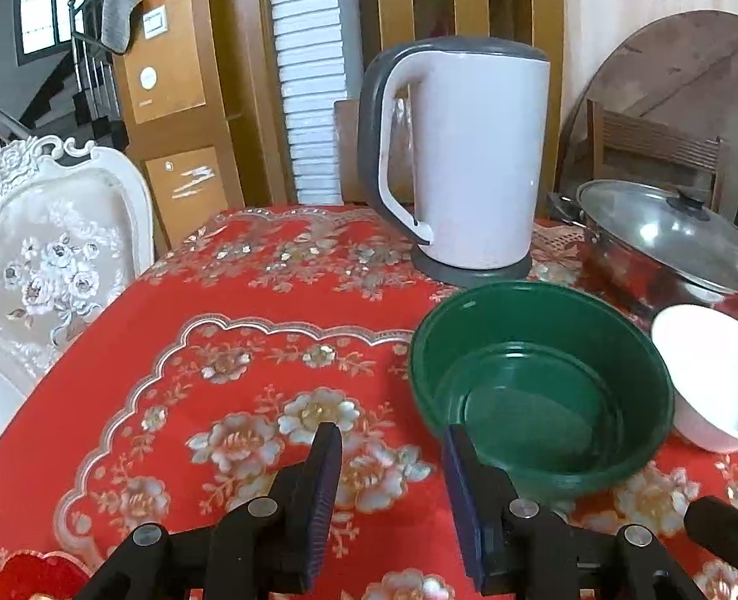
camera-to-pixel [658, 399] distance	0.188 meters
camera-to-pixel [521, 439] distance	0.238 meters
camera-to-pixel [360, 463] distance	0.236 meters
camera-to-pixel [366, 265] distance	0.441 meters
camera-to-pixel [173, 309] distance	0.407 meters
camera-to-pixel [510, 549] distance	0.062 meters
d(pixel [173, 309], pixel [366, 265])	0.228 meters
